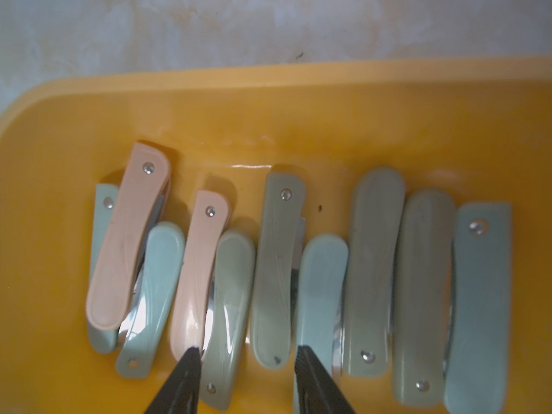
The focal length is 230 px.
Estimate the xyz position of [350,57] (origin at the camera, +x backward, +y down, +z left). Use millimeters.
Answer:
(-133, -74, -39)

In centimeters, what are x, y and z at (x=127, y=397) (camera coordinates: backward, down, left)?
(-12.0, 10.3, 8.6)

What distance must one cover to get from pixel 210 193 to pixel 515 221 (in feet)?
0.465

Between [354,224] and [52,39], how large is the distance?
0.233 m

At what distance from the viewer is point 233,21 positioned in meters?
0.140

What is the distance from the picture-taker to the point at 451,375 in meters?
0.116

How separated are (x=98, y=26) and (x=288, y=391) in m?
0.251

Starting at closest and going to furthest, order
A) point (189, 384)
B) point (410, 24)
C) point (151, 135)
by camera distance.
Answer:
point (189, 384) → point (151, 135) → point (410, 24)

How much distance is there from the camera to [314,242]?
118mm

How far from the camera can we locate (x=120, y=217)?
11.8 cm

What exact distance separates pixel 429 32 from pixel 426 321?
0.433 feet

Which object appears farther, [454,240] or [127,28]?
[127,28]

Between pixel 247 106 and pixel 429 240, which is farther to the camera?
pixel 429 240

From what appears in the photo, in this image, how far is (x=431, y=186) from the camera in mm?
118

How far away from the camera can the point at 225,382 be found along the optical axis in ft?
0.398

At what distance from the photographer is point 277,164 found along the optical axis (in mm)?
129

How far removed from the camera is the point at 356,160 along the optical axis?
0.397ft
